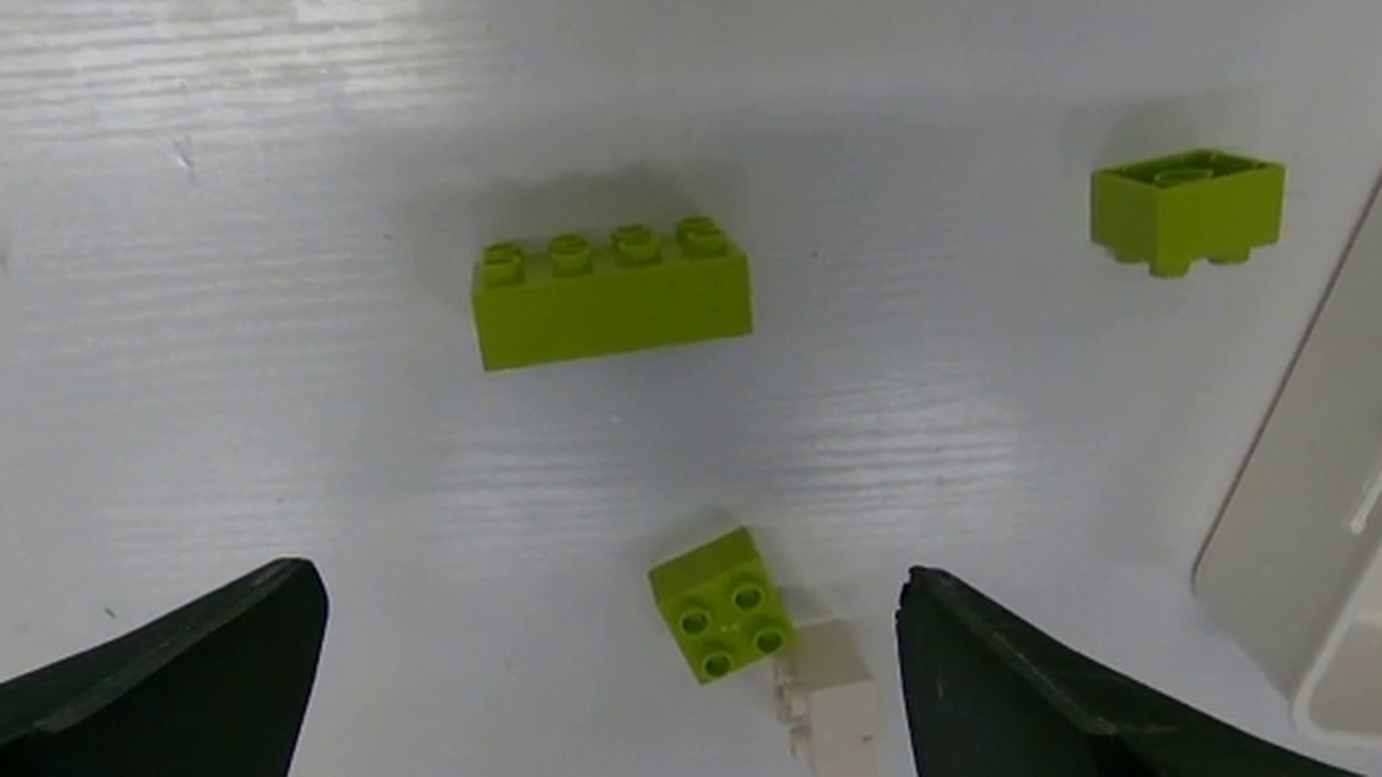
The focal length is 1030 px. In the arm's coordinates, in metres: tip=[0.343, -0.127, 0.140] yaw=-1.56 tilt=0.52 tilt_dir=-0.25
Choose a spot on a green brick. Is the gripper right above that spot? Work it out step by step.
Green brick: pixel (632, 291)
Where the gripper would land: (543, 355)
Error right in the image ≈ 0.018 m
Error up in the image ≈ 0.023 m
Image right, in the arm's axes = (cos(yaw), sin(yaw)) = (cos(-1.56), sin(-1.56)) = (0.011, -1.000)
Image up, in the arm's axes = (-sin(yaw), cos(yaw)) = (1.000, 0.011)
Move = error right × image right + error up × image up = 0.018 × (0.011, -1.000) + 0.023 × (1.000, 0.011) = (0.023, -0.018) m
Target = tip + move = (0.343, -0.127) + (0.023, -0.018) = (0.366, -0.145) m
Distance to move = √(0.023² + (-0.018)²) = 0.029 m
Lined up (within 0.02 m)? 0.029 ≥ 0.02, so no
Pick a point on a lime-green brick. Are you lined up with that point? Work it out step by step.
Lime-green brick: pixel (1192, 207)
Where the gripper would land: (543, 355)
Error right in the image ≈ 0.153 m
Error up in the image ≈ 0.040 m
Image right, in the arm's axes = (cos(yaw), sin(yaw)) = (cos(-1.56), sin(-1.56)) = (0.011, -1.000)
Image up, in the arm's axes = (-sin(yaw), cos(yaw)) = (1.000, 0.011)
Move = error right × image right + error up × image up = 0.153 × (0.011, -1.000) + 0.040 × (1.000, 0.011) = (0.042, -0.153) m
Target = tip + move = (0.343, -0.127) + (0.042, -0.153) = (0.385, -0.280) m
Distance to move = √(0.042² + (-0.153)²) = 0.159 m
Lined up (within 0.02 m)? 0.159 ≥ 0.02, so no
